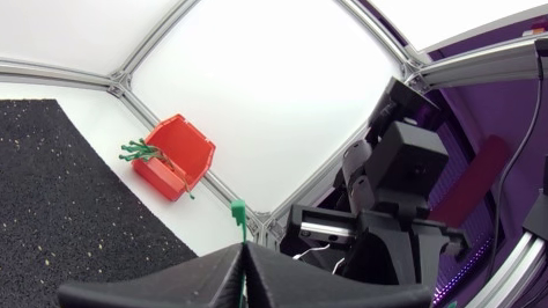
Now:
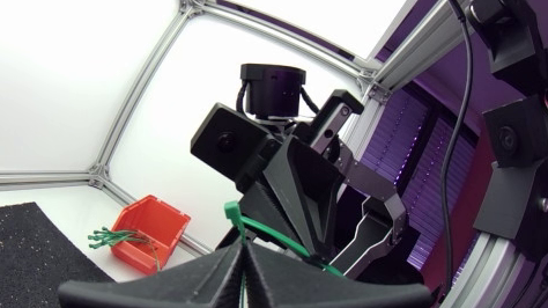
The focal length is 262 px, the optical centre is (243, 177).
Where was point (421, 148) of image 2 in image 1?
hidden
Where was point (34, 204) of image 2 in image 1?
[54, 101]
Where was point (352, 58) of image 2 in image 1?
[405, 44]
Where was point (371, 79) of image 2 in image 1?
[417, 70]
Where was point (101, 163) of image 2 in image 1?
[125, 71]
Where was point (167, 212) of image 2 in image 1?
[193, 135]
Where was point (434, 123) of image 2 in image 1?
[439, 124]
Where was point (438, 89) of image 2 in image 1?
[453, 97]
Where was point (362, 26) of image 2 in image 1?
[430, 23]
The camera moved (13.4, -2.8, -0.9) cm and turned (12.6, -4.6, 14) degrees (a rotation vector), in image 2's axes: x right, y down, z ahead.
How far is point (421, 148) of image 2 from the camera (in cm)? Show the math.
Match in image 1: hidden, so can't triangulate
Depth: about 218.3 cm
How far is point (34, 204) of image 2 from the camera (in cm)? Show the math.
Match in image 1: (54, 101)
Lens distortion: too large to triangulate
Depth: about 49.6 cm
